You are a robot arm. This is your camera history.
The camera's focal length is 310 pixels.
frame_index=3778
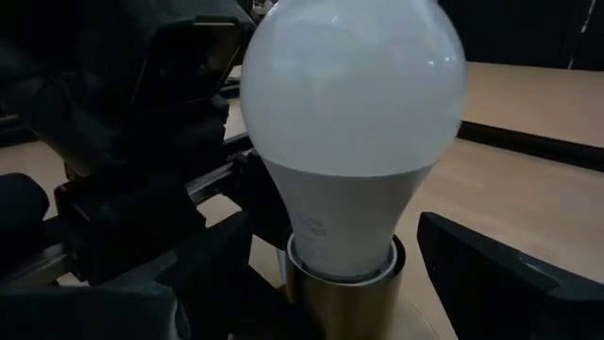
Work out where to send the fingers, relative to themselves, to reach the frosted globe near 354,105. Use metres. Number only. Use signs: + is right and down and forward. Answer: [0.000, -0.046, -0.027]
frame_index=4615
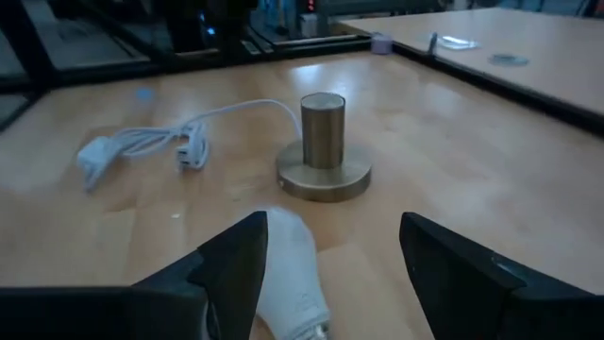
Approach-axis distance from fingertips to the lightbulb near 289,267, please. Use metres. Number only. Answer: 0.046
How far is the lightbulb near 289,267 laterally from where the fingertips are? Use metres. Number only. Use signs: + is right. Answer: -0.019
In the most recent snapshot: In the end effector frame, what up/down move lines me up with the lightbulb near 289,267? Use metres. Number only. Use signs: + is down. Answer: 0.055
